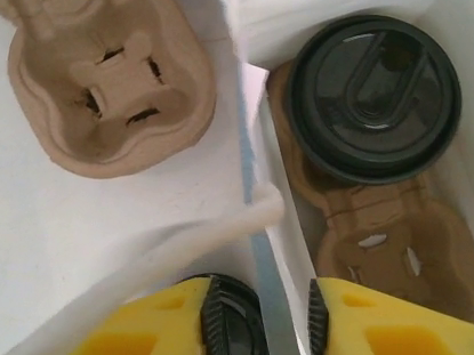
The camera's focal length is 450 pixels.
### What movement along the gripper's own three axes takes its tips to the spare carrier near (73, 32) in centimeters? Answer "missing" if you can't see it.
To get to the spare carrier near (73, 32): 11.1 centimetres to the left, 1.1 centimetres up and 19.3 centimetres forward.

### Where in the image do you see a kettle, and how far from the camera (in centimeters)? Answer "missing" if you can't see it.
missing

